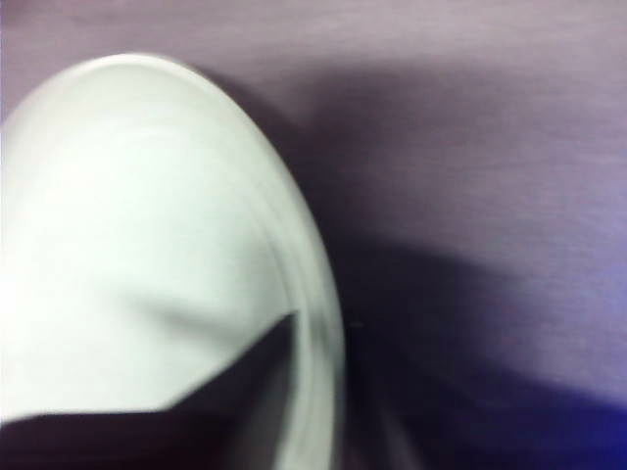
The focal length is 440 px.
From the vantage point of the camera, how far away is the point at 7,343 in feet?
0.701

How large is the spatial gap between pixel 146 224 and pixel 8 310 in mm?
101

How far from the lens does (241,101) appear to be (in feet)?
0.520

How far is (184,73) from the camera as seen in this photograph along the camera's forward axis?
169 millimetres

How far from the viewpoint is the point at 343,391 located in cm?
12.7

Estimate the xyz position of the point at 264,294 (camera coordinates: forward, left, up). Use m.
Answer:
(0.146, 0.019, -0.019)

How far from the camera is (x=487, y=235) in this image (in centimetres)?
11.9

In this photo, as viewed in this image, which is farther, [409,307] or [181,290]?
[181,290]

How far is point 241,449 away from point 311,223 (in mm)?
79

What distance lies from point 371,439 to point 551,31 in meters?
0.107

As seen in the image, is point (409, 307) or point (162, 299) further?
point (162, 299)

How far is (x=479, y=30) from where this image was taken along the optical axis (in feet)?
0.396

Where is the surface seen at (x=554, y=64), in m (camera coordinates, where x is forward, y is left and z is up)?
(0.112, -0.058, 0.043)

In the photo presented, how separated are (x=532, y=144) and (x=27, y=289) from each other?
0.710 ft

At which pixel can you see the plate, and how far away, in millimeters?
(148, 216), 172 millimeters

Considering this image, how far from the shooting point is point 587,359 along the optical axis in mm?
107

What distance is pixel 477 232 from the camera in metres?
0.120
